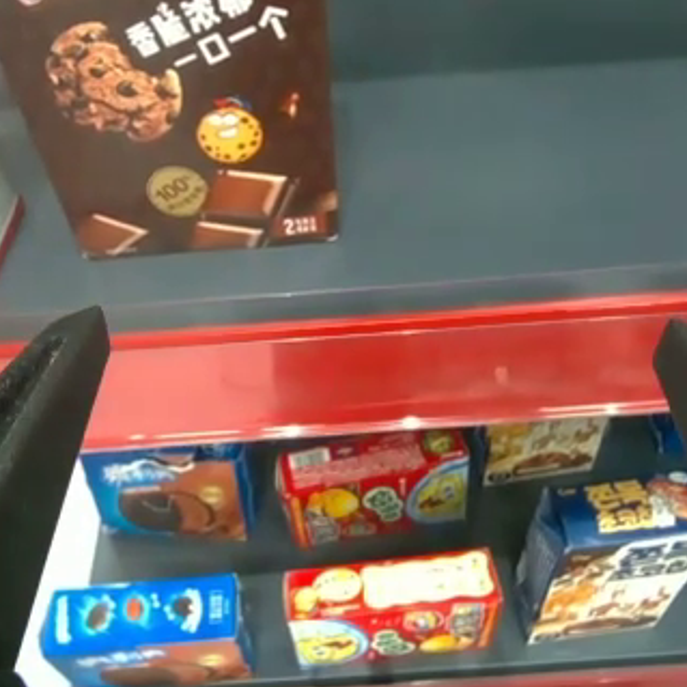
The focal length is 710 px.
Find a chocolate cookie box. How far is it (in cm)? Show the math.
Pixel: (169, 72)
Opposite edges: (29, 121), (330, 104)
Apparent span = √((330 - 29)² + (121 - 104)²) = 301 px
True span ≈ 8.2 cm
Depth = focal length · true span / apparent span = 710 · 8.2 / 301 = 19.3 cm
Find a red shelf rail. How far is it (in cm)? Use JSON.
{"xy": [328, 377], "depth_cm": 21.7}
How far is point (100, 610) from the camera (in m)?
0.46
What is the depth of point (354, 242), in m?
0.23
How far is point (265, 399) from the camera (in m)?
0.22
